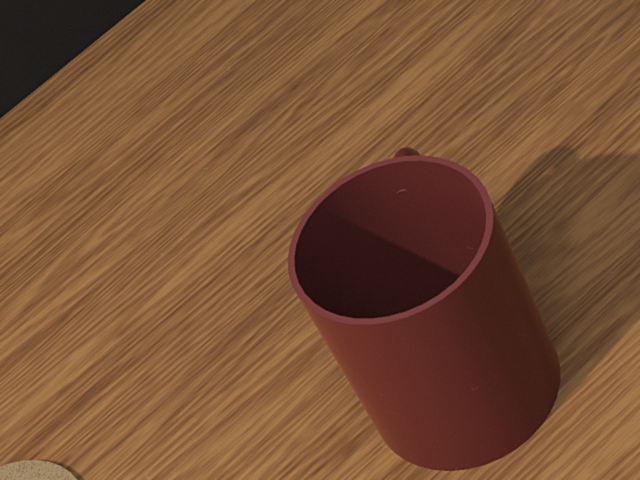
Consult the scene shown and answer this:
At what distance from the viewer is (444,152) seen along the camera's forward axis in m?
0.893

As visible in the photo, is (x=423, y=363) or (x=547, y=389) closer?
(x=423, y=363)

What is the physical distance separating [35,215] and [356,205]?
28.7 cm

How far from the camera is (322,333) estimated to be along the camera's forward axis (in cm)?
72.0

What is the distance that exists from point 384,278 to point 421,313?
0.351 ft

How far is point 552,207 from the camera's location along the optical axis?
0.842 m

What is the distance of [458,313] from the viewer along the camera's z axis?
690 mm

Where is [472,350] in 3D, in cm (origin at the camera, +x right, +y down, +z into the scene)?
(6.3, 4.6, 70.7)

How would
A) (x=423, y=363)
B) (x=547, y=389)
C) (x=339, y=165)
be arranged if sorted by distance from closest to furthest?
(x=423, y=363), (x=547, y=389), (x=339, y=165)

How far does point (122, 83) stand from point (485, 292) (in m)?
0.397

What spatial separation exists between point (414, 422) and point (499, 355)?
50 millimetres

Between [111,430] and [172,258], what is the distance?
10.9 cm

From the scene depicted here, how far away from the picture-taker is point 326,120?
0.941 m

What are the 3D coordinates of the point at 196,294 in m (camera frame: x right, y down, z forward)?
(-0.065, 0.028, 0.891)

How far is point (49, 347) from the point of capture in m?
0.905

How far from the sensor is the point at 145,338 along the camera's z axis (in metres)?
0.884

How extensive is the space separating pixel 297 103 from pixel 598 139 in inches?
7.25

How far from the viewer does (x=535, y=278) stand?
2.680 ft

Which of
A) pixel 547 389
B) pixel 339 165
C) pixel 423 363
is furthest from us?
pixel 339 165

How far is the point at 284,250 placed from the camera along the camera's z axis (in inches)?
34.99

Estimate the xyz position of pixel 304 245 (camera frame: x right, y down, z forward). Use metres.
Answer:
(-0.007, 0.002, 0.736)
